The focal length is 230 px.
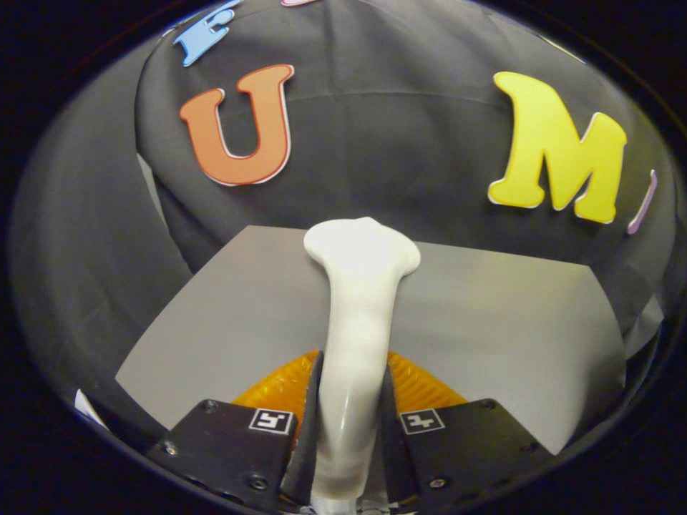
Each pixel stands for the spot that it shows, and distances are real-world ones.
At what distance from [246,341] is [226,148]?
0.412m

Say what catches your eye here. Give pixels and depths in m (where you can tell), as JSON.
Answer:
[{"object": "black cloth wall", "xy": [383, 144], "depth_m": 0.318}, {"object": "white garment steamer", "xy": [358, 314]}, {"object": "orange ribbed garment", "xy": [418, 386], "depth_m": 0.087}]

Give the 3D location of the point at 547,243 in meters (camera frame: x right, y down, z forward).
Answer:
(0.435, -0.037, 0.347)

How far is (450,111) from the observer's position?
253 millimetres

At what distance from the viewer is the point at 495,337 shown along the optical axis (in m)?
0.122

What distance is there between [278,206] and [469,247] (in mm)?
391

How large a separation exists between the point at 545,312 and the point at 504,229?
297 millimetres

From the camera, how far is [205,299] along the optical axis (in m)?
0.172

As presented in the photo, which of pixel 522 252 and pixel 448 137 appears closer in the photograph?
pixel 448 137

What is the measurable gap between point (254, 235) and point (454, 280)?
21.5 cm

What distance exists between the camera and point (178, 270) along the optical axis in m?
0.527

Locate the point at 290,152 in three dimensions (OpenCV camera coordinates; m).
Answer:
(-0.093, -0.208, 0.353)

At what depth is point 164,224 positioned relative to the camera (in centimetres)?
46.7

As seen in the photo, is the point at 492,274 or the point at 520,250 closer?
the point at 492,274

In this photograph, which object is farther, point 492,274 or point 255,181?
point 255,181

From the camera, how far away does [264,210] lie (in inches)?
17.69

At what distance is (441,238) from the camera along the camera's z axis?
41.3cm

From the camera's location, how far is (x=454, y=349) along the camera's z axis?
12.2cm
